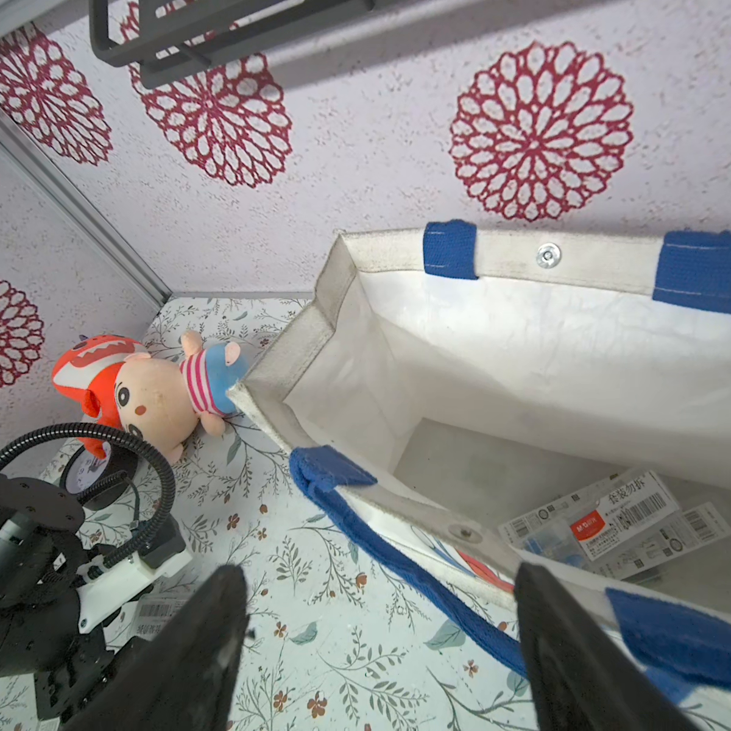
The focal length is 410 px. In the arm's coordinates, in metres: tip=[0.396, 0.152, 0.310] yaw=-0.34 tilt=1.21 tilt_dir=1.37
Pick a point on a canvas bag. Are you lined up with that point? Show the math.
Canvas bag: pixel (721, 359)
Where the gripper would land if lowered straight down: (519, 697)
Gap right in the picture ≈ 0.147 m
Gap up in the picture ≈ 0.118 m
Picture right, in the arm's axes = (cos(yaw), sin(yaw)) = (cos(-0.34), sin(-0.34)) = (0.943, -0.333)
Picture up, in the arm's axes = (-sin(yaw), cos(yaw)) = (0.333, 0.943)
Move = gap right * picture right + gap up * picture up = 0.147 * (0.943, -0.333) + 0.118 * (0.333, 0.943) = (0.178, 0.062) m
New position = tip + move = (0.396, 0.152) + (0.178, 0.062) = (0.574, 0.214) m
Distance to move = sqrt(0.178^2 + 0.062^2) = 0.188 m
Lined up (within 0.02 m)? 0.188 >= 0.02, so no
